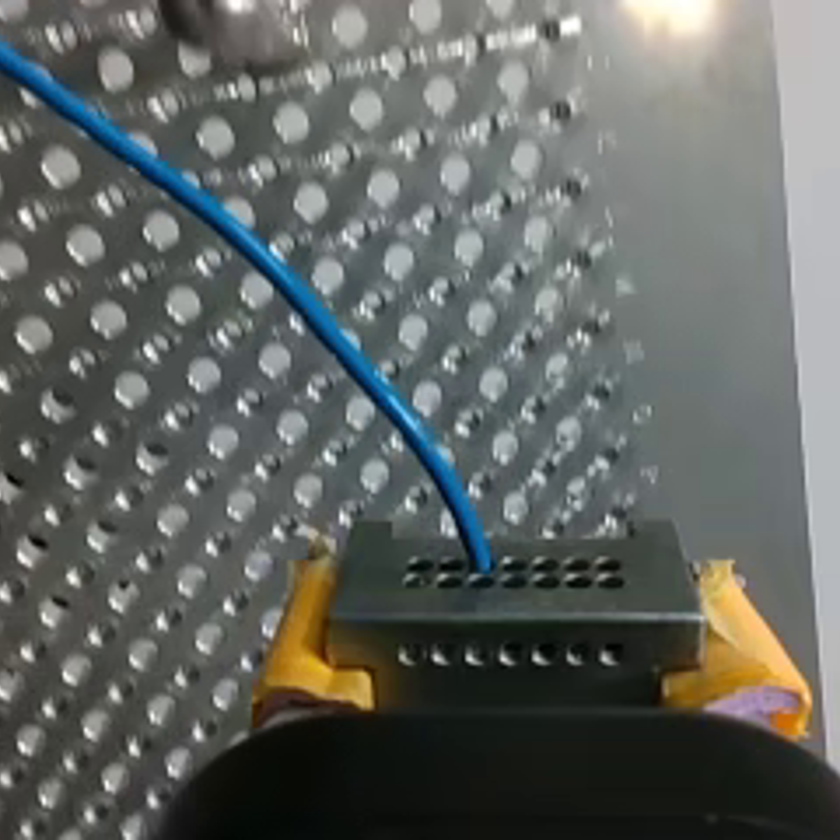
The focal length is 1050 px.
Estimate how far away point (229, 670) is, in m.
0.328
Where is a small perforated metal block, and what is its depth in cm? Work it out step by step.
Pixel: (558, 631)
Opposite edges: (330, 614), (698, 614)
Span in the image = 698 - 330 = 368 px
True span ~ 4.0 cm
Depth = focal length * true span / span in the image = 1050 * 4.0 / 368 = 11.4 cm
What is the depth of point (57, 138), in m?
0.270
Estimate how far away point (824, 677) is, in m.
0.370
